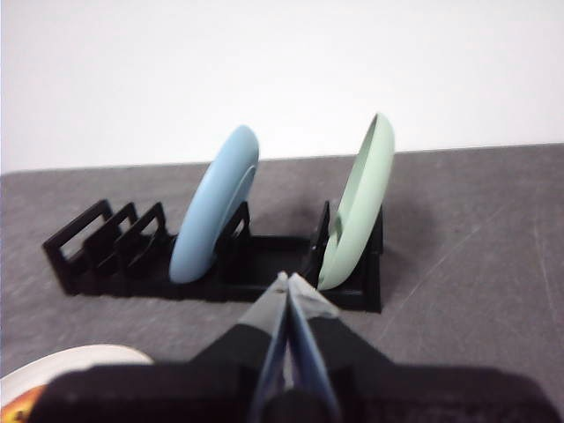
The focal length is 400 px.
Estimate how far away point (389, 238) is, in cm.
53.4
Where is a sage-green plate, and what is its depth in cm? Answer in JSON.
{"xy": [365, 189], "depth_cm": 34.3}
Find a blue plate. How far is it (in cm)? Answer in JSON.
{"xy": [224, 189], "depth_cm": 38.5}
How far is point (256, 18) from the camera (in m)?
0.723
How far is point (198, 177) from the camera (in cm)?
80.9
